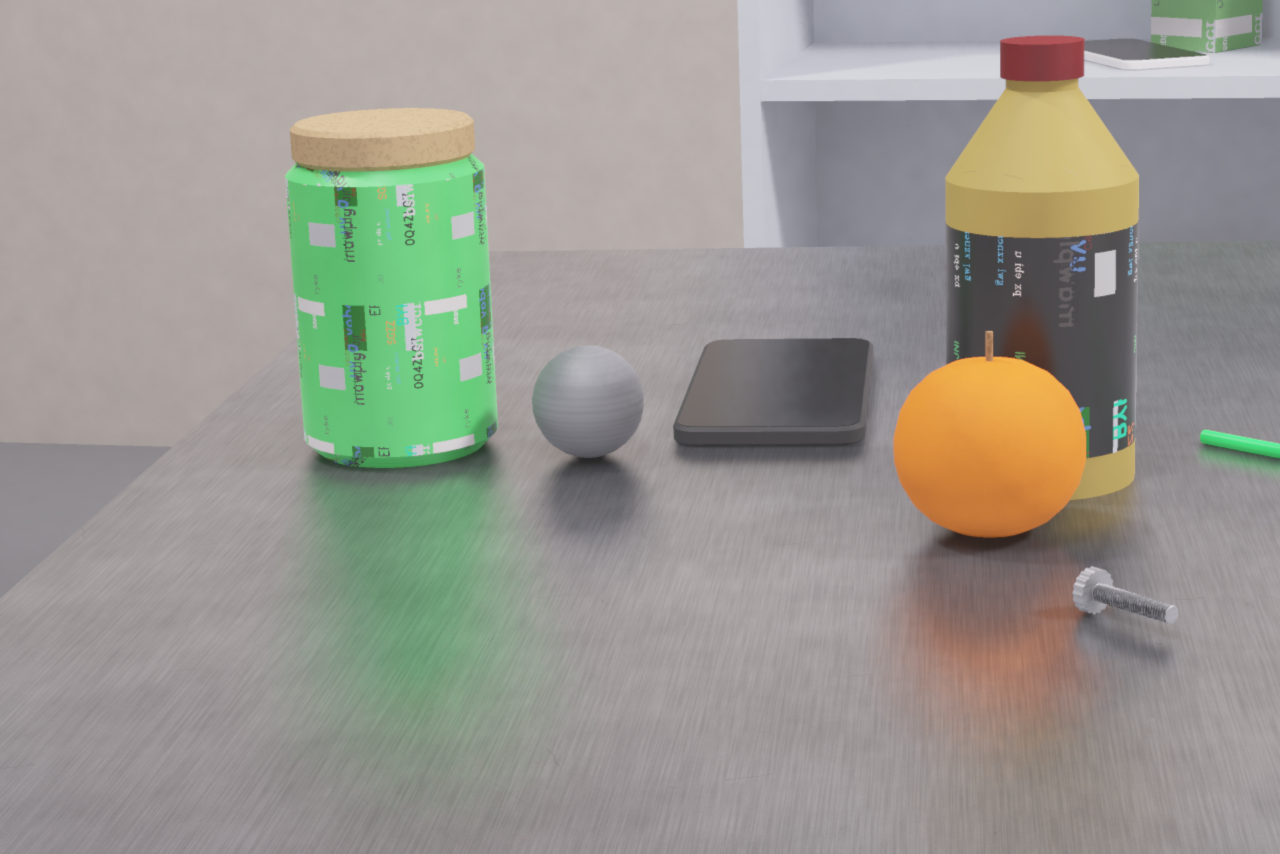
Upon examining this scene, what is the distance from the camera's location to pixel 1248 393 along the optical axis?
1031 millimetres

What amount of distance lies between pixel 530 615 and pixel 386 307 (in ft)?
0.648

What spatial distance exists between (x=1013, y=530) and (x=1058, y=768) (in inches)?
7.54

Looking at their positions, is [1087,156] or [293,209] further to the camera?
[293,209]

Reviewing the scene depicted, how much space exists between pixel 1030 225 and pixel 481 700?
28.0cm

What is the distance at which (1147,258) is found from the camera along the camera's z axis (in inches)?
51.80

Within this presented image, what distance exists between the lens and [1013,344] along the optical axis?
0.880m

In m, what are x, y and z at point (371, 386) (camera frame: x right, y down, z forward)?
(-0.104, -0.016, 0.954)

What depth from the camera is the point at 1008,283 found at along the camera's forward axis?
875 millimetres

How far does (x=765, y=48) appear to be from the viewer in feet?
6.611

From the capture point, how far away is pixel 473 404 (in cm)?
97.2

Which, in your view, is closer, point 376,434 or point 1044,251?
point 1044,251

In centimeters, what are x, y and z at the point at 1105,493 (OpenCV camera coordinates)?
(16.9, 2.4, 89.7)

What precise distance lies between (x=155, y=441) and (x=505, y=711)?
4.036 metres

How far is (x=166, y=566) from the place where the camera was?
2.806ft

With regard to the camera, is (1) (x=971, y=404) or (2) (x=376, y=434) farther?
(2) (x=376, y=434)

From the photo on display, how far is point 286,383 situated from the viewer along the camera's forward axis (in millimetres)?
1112
